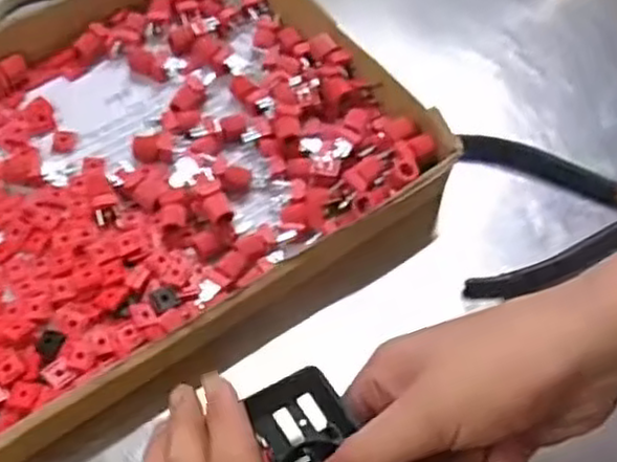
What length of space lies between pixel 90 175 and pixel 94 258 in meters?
0.064

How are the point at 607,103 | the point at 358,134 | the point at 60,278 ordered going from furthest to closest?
1. the point at 607,103
2. the point at 358,134
3. the point at 60,278

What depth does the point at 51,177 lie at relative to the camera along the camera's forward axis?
0.427m

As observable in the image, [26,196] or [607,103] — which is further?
[607,103]

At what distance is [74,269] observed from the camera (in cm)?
38.7

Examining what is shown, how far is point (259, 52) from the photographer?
1.598 feet

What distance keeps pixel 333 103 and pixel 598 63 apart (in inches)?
7.29

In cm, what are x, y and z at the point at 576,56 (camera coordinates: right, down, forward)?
(17.7, -11.2, 53.2)

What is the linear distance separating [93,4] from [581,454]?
0.402 m

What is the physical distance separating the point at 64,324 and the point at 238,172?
13.1cm

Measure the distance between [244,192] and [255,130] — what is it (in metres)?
0.038

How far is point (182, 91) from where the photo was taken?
1.512ft

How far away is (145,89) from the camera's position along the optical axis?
0.470m

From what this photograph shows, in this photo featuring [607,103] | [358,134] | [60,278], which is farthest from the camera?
[607,103]

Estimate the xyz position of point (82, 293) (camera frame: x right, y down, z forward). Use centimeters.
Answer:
(-11.9, 3.4, 37.8)

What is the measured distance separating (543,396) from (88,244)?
0.244 meters

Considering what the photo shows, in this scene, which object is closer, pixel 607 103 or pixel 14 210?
pixel 14 210

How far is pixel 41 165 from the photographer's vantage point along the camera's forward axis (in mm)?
429

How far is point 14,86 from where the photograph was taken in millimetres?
457

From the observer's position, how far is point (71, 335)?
1.196 ft

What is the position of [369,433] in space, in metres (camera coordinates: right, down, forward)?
(0.023, 0.079, 0.282)

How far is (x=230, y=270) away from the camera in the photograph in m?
0.389
